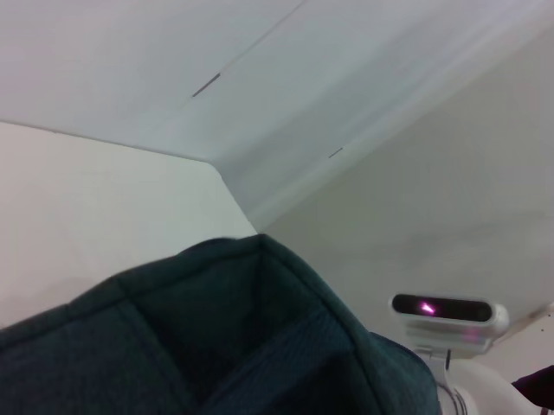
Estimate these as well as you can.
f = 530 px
<question>Which object lies further away from the lens, the spot at x=392, y=39 or the spot at x=171, y=82?</question>
<answer>spot at x=392, y=39</answer>
<question>Farther one, the spot at x=152, y=133 or the spot at x=483, y=285?</question>
<answer>spot at x=483, y=285</answer>
<question>Guess how far the spot at x=209, y=151 is from the lens. Report lengths in m. Number only.</question>
<answer>0.796</answer>
<question>Find out if the spot at x=138, y=75 is farther than 1m from the camera
(yes/no)</question>
<answer>no</answer>
<question>What's the 3D distance the spot at x=280, y=132 to the spot at x=483, y=285 (m)? Number only.</question>
<answer>0.858</answer>
<question>How far is the spot at x=280, y=132 from where the picture was taken (m)? Number only.</question>
<answer>0.896</answer>
<question>distance the spot at x=209, y=151 and the spot at x=152, y=133
Report lengths in m. Number only.</question>
<answer>0.165</answer>
